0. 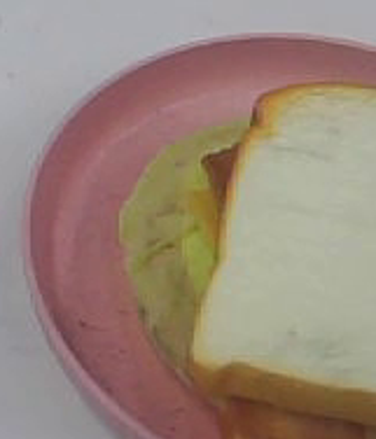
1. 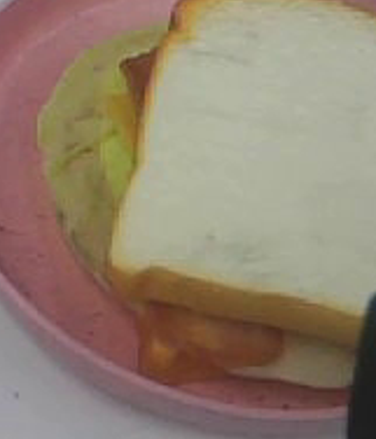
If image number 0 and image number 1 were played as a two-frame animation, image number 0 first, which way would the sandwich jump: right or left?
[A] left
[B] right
[A] left
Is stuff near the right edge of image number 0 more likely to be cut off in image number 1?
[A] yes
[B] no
[B] no
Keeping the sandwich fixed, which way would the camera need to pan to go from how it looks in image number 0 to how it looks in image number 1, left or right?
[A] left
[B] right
[B] right
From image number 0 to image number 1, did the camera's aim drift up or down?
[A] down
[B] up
[A] down
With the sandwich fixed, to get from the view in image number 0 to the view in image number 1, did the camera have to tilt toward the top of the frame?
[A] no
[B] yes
[A] no
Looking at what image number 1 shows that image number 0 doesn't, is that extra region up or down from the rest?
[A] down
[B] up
[A] down
